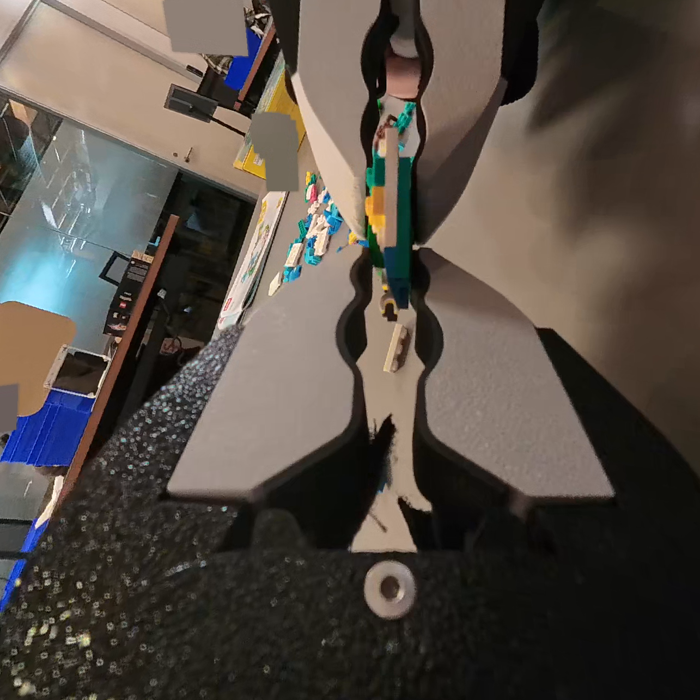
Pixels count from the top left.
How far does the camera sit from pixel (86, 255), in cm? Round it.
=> 364 cm
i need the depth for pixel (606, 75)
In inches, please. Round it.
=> 6 in
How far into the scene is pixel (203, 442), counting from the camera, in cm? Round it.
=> 8 cm
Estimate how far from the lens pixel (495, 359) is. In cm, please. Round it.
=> 9 cm
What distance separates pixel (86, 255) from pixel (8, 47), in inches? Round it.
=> 69 in
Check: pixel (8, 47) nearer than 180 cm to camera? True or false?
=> False
